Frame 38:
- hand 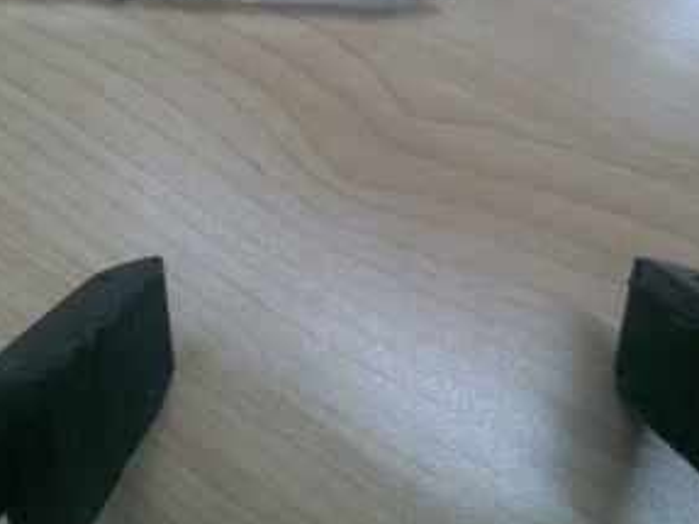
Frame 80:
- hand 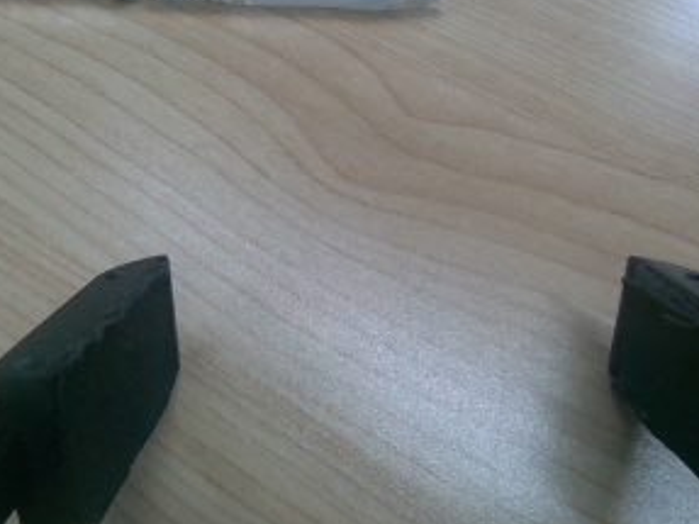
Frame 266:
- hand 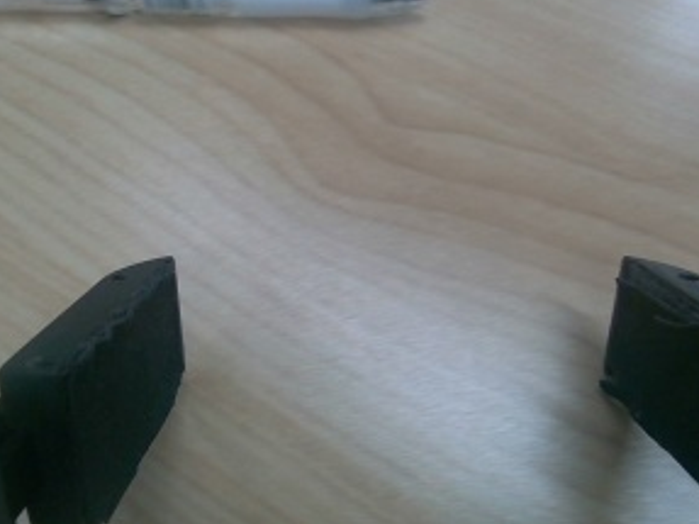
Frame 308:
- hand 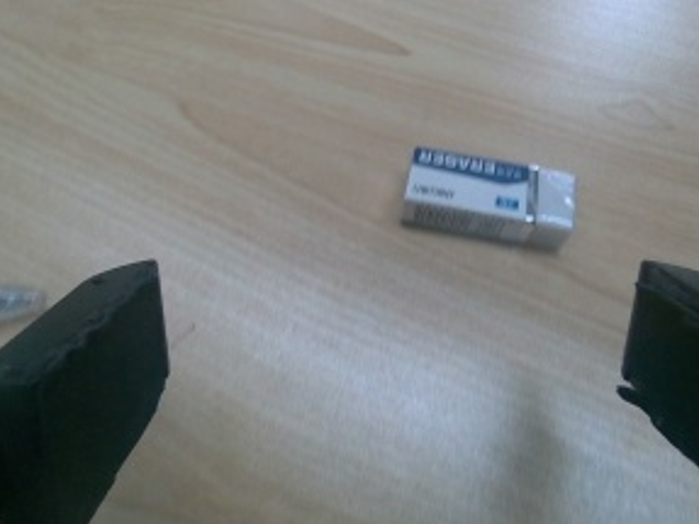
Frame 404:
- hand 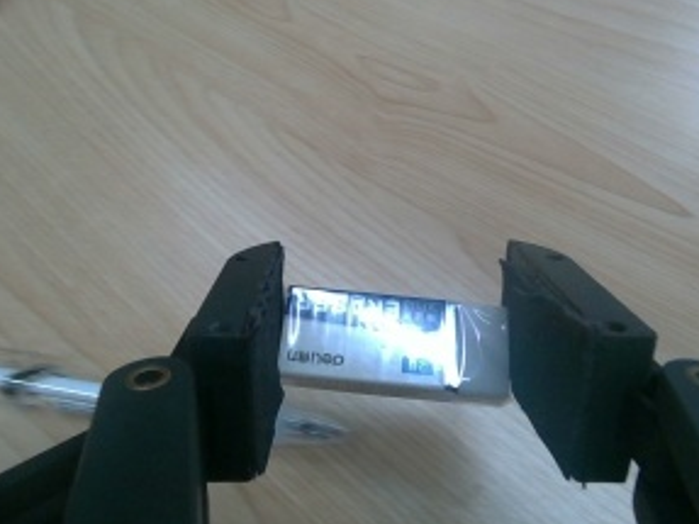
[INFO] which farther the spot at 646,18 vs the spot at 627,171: spot at 646,18
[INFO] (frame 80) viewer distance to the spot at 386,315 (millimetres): 107
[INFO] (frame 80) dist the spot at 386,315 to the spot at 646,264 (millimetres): 47
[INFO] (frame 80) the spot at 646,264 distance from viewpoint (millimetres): 82
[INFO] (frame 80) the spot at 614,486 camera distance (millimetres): 93
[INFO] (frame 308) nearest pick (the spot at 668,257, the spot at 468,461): spot at 468,461
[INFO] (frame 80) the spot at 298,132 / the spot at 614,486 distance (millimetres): 98
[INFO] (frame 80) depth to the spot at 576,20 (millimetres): 146
